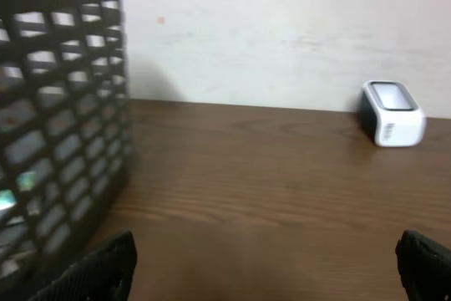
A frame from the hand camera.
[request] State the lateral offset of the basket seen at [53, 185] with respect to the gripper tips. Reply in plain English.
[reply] The TCP must translate sideways to align with the basket seen at [53, 185], by 16.8 centimetres left.
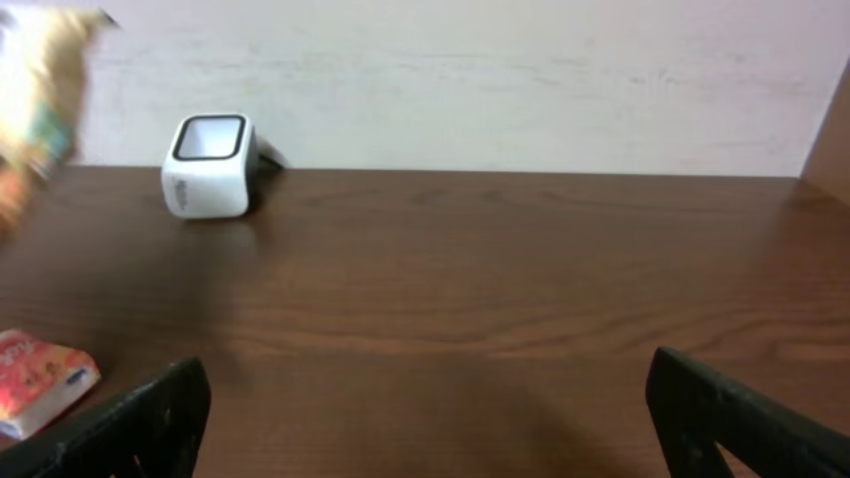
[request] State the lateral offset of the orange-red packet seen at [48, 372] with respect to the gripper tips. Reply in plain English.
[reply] The TCP must translate sideways to align with the orange-red packet seen at [48, 372], by 22.5 centimetres left.
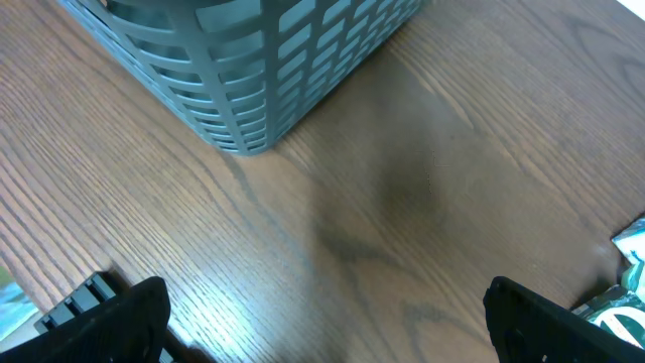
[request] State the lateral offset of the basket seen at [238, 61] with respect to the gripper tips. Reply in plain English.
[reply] The TCP must translate sideways to align with the basket seen at [238, 61], by 4.1 centimetres left.
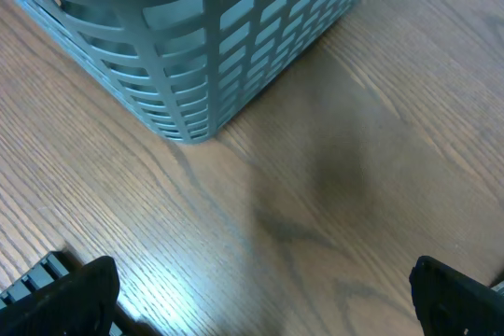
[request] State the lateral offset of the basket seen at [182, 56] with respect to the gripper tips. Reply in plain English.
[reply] The TCP must translate sideways to align with the basket seen at [182, 56], by 4.1 centimetres left.
